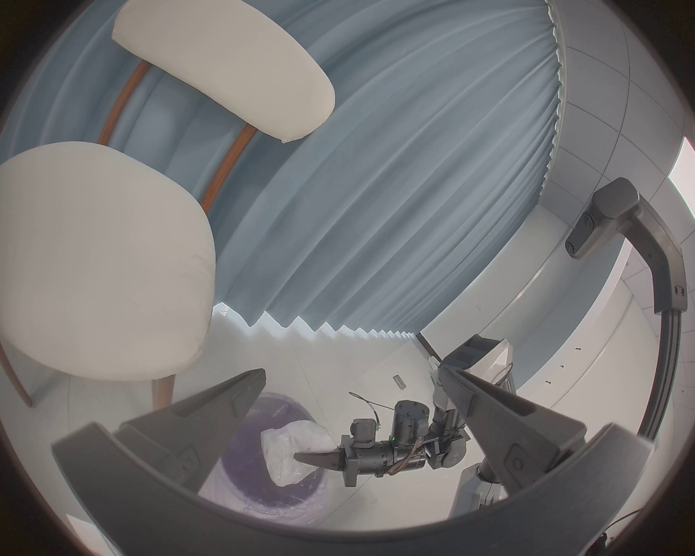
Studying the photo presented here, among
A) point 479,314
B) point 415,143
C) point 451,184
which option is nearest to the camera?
point 415,143

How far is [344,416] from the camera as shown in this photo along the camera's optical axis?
0.69m

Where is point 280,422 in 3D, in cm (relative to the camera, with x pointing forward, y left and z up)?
(31.4, 13.7, -29.4)

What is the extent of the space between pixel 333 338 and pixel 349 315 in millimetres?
176

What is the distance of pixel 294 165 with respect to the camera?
41.8 cm

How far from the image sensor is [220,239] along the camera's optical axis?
0.45m

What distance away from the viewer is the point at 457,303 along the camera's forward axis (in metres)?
2.35

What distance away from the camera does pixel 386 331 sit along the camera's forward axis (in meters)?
1.72

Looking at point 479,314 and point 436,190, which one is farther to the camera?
point 479,314

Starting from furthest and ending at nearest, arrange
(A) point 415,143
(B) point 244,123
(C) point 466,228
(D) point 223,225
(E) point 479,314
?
1. (E) point 479,314
2. (C) point 466,228
3. (A) point 415,143
4. (D) point 223,225
5. (B) point 244,123

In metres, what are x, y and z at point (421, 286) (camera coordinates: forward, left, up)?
(1.385, -0.569, -0.057)

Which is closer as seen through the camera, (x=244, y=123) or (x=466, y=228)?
(x=244, y=123)

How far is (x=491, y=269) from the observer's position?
2.16 meters

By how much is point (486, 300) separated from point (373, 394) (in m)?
2.12

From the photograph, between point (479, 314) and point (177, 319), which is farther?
point (479, 314)

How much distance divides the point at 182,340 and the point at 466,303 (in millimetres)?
2800

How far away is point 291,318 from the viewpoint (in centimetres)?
80.5

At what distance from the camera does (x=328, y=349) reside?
3.265 ft

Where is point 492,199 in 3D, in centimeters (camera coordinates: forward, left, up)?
(104.6, -100.8, 55.3)

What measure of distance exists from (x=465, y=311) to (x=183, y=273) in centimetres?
279.2

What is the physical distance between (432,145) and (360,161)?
323mm

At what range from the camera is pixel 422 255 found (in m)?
1.03

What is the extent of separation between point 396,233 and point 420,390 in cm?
133.1
